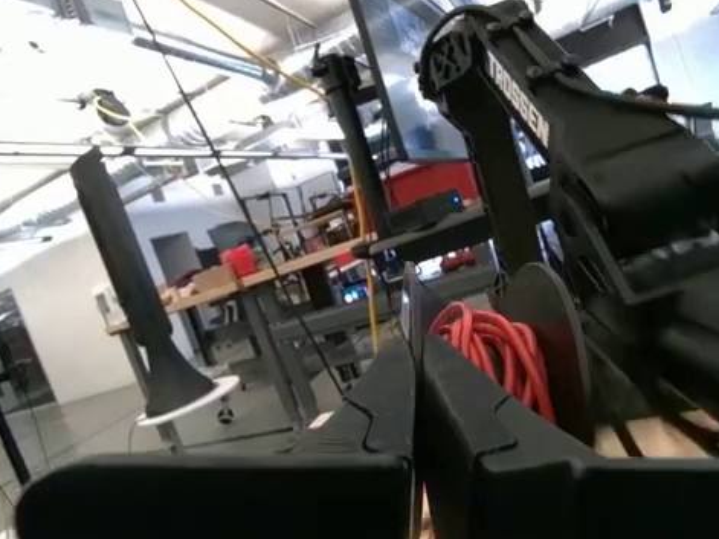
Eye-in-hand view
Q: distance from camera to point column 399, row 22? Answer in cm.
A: 99.1 centimetres.
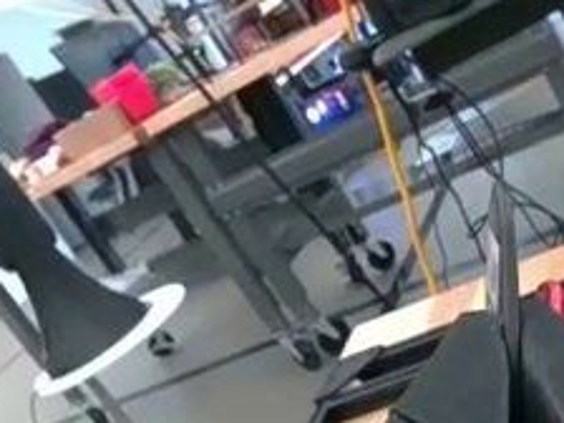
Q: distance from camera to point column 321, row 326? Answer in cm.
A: 283.0 centimetres.
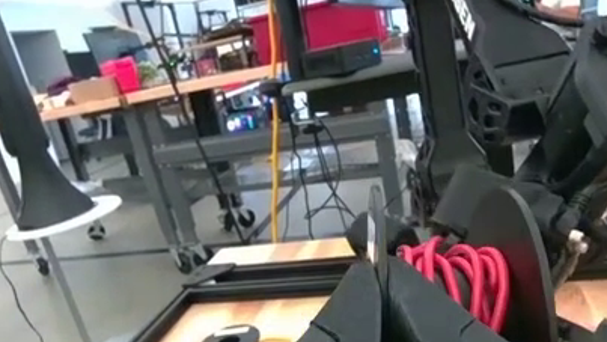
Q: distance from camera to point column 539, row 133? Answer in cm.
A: 29.2 centimetres.
